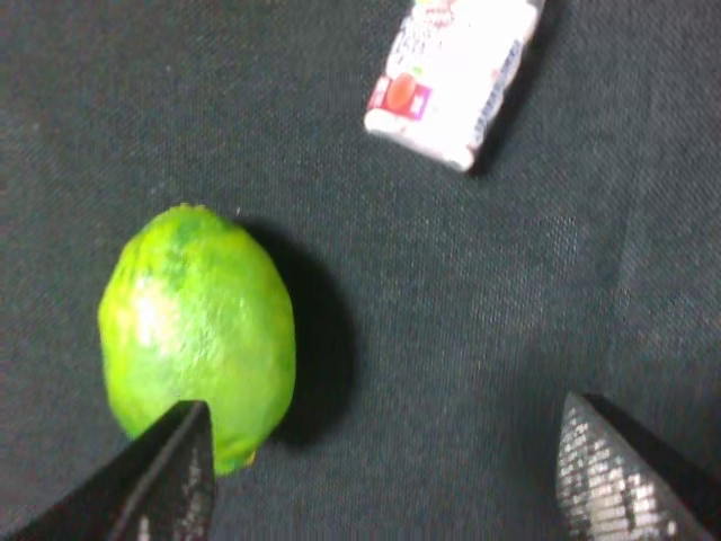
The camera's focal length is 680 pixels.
The distance between the lens and the green fruit at (197, 327) is 0.205 meters.
From where the picture was taken, pixel (435, 91) is about 0.212 meters away.
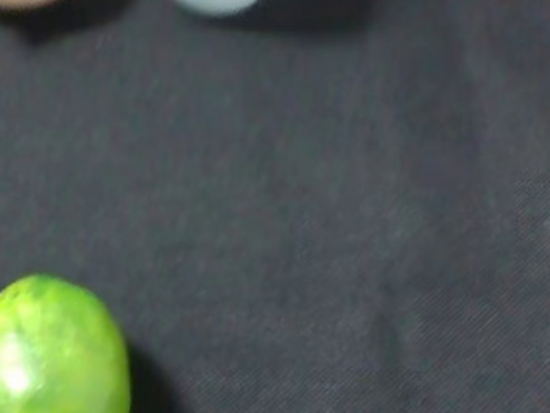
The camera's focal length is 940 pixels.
The distance between the lens and the green fruit at (45, 381) is 0.323 meters.
From where the picture was taken, pixel (505, 128) is about 0.473 meters away.
